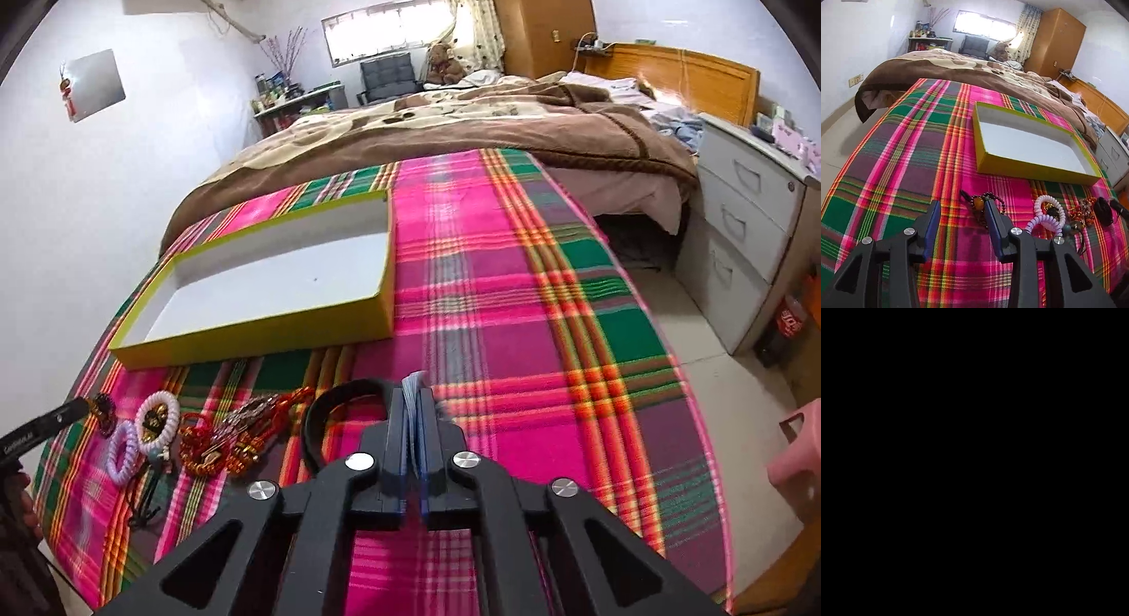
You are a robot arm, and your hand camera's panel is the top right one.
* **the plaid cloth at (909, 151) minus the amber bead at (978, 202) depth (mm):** 47
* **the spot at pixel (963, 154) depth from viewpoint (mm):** 200
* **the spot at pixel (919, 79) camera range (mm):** 408
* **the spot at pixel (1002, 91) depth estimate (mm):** 754
